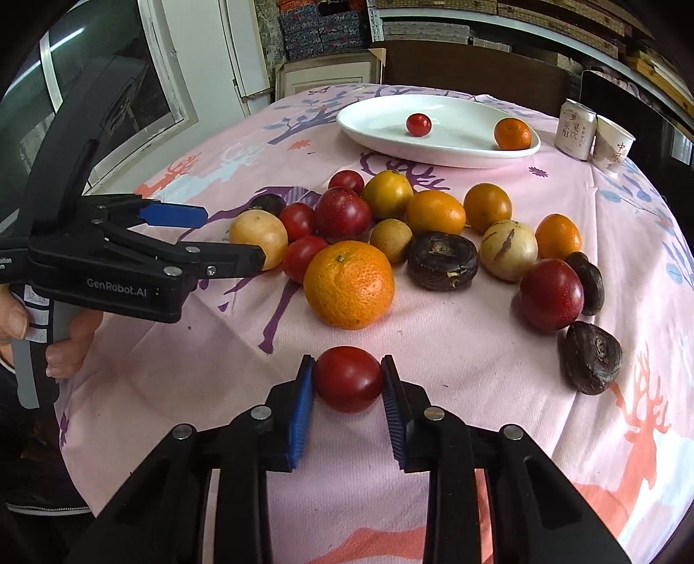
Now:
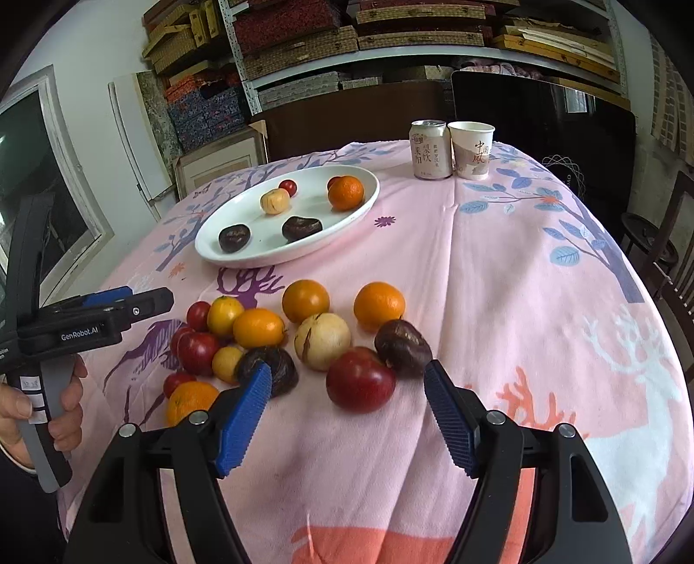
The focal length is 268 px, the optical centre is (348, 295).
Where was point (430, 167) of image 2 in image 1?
[573, 144]
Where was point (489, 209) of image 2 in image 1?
[621, 204]
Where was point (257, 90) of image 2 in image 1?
[382, 19]
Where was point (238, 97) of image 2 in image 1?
[360, 21]
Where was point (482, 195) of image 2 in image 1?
[615, 189]
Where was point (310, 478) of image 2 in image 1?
[486, 396]
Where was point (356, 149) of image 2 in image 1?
[493, 102]
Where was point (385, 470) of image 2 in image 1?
[556, 400]
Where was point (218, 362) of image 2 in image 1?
[385, 233]
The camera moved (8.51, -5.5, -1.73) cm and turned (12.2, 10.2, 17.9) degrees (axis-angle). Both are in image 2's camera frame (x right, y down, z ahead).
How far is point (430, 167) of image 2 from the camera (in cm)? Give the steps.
Same point in image 1: (573, 144)
Lens distortion: too large to triangulate
Depth by eye ≈ 35.8 cm
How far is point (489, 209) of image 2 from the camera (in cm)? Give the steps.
Same point in image 1: (621, 204)
Lens distortion: too large to triangulate
Depth by eye ≈ 28.0 cm
